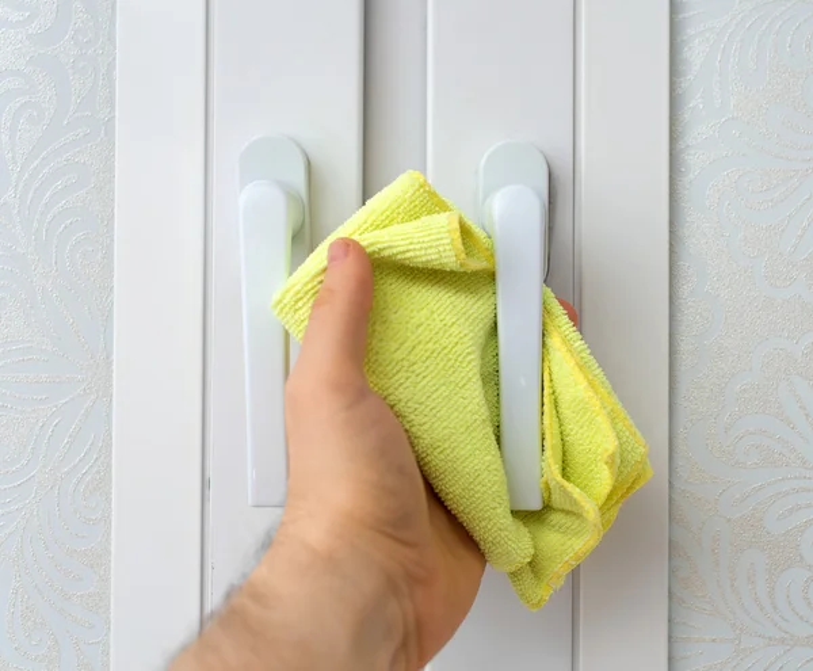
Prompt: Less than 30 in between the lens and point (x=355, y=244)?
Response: yes

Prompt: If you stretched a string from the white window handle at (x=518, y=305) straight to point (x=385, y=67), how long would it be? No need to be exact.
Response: 5 in

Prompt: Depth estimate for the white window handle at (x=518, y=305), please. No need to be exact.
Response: 18 in

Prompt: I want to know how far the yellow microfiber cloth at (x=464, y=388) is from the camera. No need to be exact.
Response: 18 in

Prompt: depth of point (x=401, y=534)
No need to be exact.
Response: 18 in

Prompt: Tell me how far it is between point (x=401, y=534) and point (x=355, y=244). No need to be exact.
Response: 5 in

